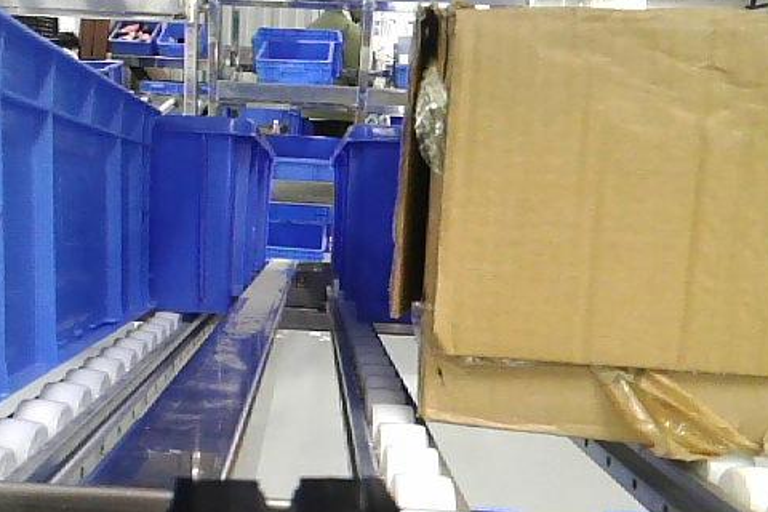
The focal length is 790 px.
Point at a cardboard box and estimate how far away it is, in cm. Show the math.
Position in the image: (600, 226)
Edge pixels: (591, 10), (591, 436)
Span in the image = 436 - 10 = 426 px
Physical span ≈ 18.7 cm
Distance = focal length · physical span / span in the image = 790 · 18.7 / 426 = 34.7 cm
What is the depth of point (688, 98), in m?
0.333
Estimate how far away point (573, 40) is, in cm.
33.8
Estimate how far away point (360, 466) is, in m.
0.378
